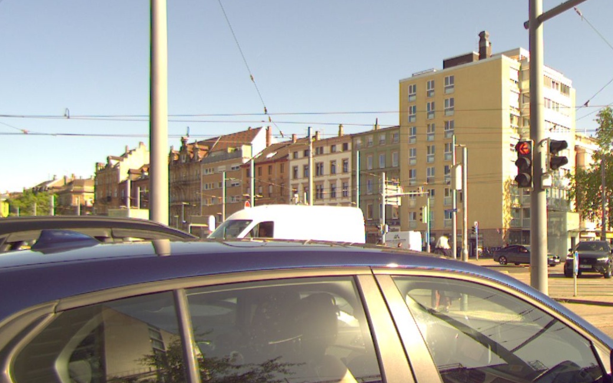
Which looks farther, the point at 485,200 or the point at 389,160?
the point at 389,160

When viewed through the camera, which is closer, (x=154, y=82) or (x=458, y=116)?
(x=154, y=82)

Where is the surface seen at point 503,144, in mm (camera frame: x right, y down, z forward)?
(23233, -5401, 66604)

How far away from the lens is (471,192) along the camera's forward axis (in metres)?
68.5

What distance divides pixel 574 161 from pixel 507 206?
898 cm

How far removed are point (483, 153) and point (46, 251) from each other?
69.3 meters

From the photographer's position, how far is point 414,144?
2974 inches

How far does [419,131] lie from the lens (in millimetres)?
75158

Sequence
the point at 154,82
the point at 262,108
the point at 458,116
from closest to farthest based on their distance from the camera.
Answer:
the point at 154,82, the point at 262,108, the point at 458,116

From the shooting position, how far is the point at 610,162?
2438 inches

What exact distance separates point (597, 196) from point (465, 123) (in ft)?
58.6

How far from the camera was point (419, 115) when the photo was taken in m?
75.2

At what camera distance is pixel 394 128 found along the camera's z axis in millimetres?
78787

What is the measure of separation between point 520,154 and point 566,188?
59.7m

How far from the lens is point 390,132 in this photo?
79.5m

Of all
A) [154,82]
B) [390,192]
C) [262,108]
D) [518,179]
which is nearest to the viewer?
[154,82]

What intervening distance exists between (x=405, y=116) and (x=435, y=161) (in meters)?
7.99

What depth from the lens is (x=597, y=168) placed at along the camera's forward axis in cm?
6285

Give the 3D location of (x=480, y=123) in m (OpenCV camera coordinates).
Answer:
(20.94, -7.84, 68.10)

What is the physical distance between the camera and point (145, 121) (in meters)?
8.95

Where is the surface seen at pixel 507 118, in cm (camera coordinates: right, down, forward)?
(2392, -843, 6737)

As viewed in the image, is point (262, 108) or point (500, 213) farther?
point (500, 213)

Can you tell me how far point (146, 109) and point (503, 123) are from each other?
209 feet
